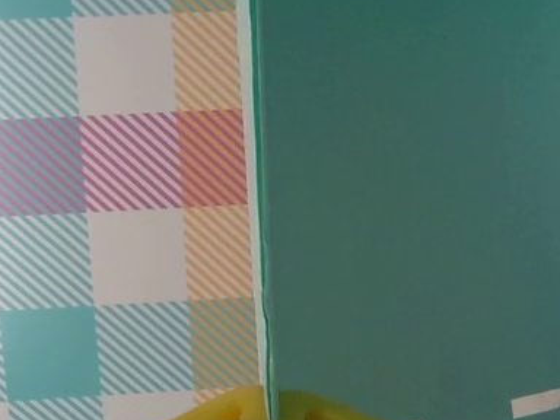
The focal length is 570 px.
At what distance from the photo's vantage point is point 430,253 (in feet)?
0.415

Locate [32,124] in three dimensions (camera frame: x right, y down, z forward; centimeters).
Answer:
(-22.3, -7.7, 51.1)

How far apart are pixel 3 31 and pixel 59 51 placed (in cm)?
5.2

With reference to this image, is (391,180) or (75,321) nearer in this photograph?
(391,180)

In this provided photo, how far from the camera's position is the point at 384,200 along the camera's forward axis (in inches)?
4.79

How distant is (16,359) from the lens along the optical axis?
1.744ft

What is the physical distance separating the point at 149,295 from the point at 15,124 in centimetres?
19.7

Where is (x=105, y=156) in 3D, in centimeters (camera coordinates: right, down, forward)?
(-15.9, -4.8, 51.8)

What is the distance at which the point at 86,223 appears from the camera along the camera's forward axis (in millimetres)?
523

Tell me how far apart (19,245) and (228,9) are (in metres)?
0.287

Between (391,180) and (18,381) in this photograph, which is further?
(18,381)

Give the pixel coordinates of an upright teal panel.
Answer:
[442, 145]

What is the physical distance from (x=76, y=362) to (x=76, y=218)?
0.137m

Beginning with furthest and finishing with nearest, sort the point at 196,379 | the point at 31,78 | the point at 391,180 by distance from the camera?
1. the point at 196,379
2. the point at 31,78
3. the point at 391,180

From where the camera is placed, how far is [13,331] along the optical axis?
0.529 m

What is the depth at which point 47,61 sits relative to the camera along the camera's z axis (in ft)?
1.662

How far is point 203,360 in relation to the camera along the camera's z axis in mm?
543

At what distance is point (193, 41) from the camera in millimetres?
513
